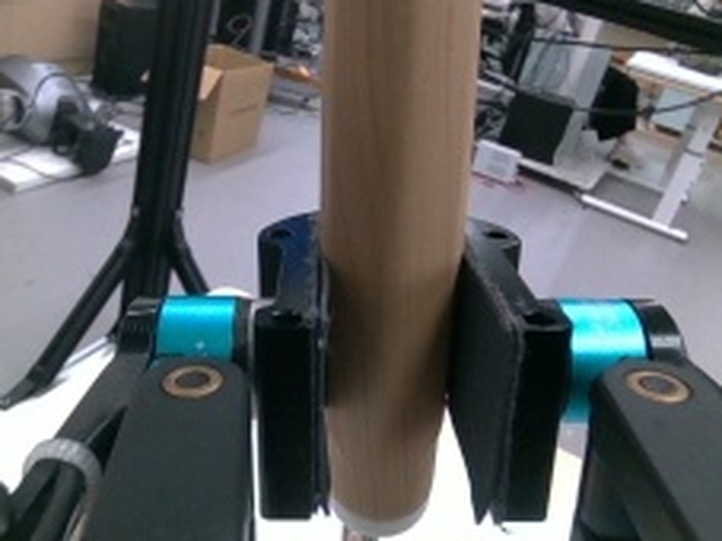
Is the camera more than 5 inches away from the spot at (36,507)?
no
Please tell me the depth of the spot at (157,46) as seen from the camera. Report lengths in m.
1.274 meters
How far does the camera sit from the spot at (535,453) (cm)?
8.4 centimeters
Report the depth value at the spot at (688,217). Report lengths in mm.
3584 millimeters
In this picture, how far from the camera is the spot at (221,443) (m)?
0.064 meters
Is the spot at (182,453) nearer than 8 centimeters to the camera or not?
yes
